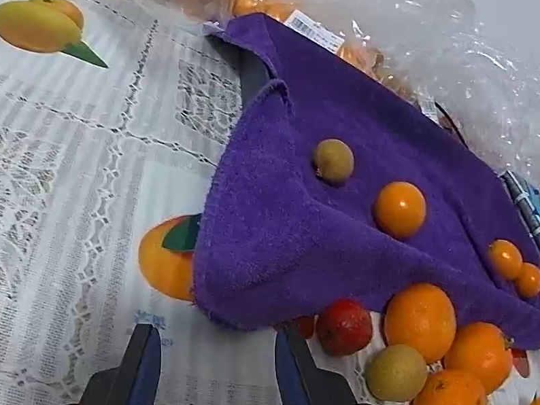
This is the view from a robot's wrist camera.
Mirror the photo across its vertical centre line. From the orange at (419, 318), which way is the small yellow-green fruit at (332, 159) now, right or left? Right.
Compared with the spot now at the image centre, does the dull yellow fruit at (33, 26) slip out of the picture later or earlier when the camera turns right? Earlier.
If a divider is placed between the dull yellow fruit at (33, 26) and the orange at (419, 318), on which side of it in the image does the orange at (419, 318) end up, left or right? Right.
